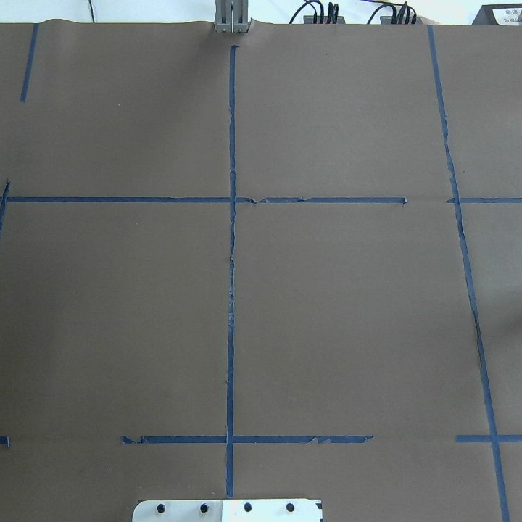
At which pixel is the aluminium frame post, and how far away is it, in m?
(231, 16), 0.994 m
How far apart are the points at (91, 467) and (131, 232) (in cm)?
37.8
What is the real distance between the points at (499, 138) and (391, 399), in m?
0.54
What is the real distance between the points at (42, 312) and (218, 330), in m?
0.29
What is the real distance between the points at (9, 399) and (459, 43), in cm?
106.4
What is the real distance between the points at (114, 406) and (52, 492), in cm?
14.5
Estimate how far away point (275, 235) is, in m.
0.88
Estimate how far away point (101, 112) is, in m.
0.96
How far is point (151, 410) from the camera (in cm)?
76.6
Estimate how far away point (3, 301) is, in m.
0.83
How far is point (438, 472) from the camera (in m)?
0.74
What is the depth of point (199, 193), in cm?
89.9
